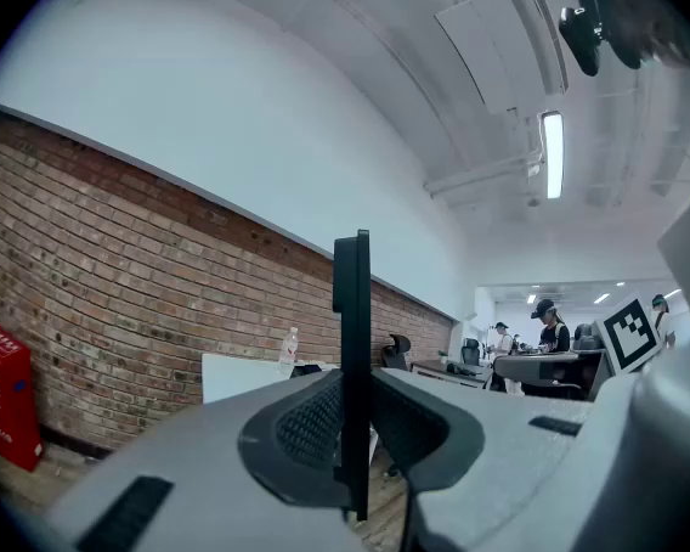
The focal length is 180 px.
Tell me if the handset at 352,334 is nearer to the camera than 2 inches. no
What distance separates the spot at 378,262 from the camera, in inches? The depth is 53.2 inches.
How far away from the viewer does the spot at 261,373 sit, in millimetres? Close to 725 millimetres.
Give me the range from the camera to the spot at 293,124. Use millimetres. 883 millimetres or so.
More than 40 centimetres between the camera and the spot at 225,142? yes
